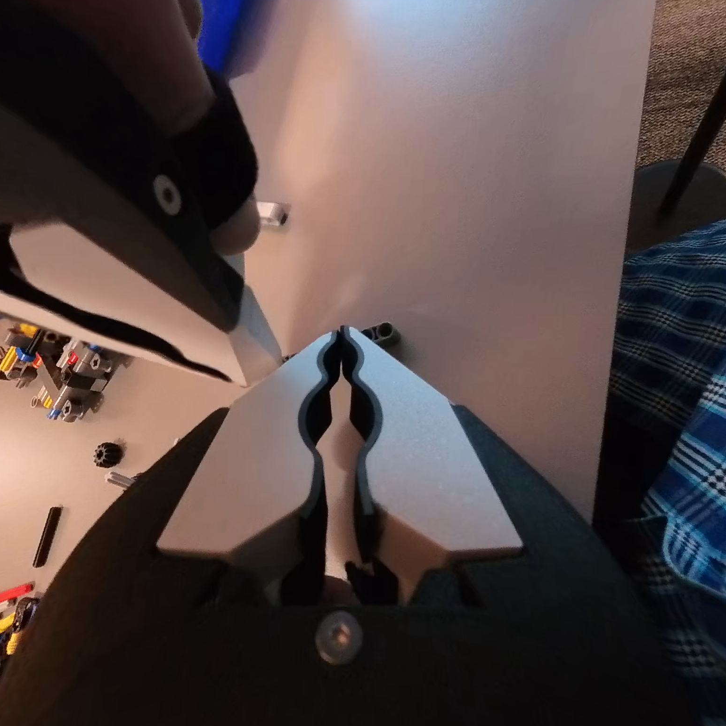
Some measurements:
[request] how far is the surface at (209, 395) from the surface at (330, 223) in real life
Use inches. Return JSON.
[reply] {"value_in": 4.0}
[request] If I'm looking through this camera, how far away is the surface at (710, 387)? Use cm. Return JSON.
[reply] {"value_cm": 12.9}
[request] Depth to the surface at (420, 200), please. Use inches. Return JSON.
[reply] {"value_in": 6.6}
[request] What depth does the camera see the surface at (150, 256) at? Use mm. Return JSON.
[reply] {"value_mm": 63}
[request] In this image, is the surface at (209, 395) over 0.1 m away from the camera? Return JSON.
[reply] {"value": true}
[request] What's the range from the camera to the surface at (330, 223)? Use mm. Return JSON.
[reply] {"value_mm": 183}
